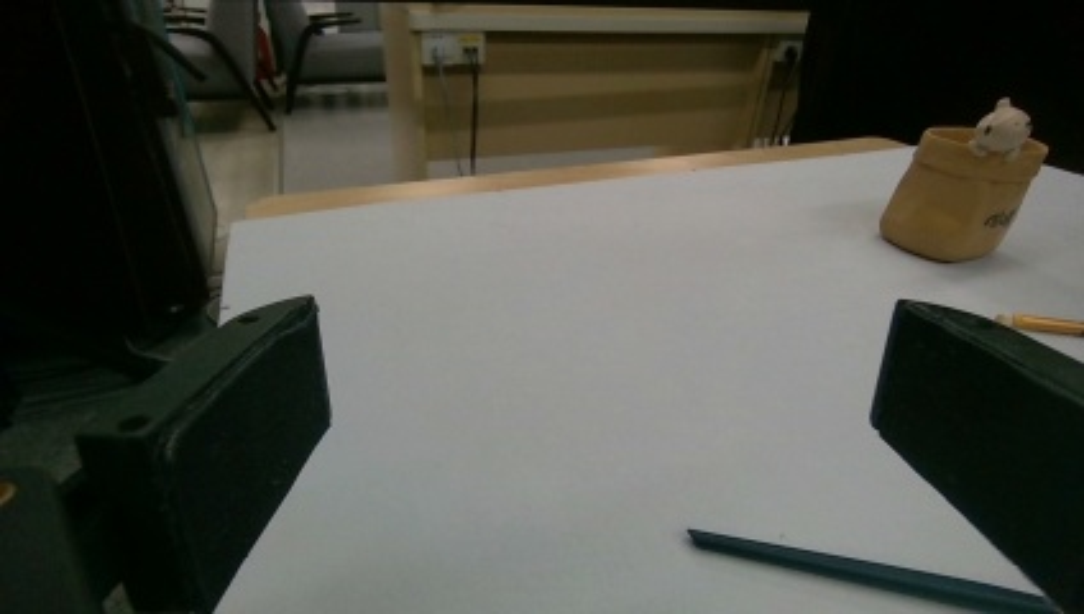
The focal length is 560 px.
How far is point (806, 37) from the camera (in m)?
1.526
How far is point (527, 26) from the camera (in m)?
1.512
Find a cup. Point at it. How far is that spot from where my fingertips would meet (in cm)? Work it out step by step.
Where the fingertips would meet: at (591, 316), depth ~ 11.2 cm
Cup: at (962, 190), depth ~ 36.2 cm
Forward = object depth - fingertip depth = 36.2 - 11.2 = 25.0 cm
Right of the fingertips ~ 26.7 cm
Down from the fingertips ~ -7.9 cm
Distance = sqrt(forward**2 + right**2 + down**2) = sqrt(25.0**2 + 26.7**2 + (-7.9)**2) = 37.4 cm
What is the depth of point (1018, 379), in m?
0.070
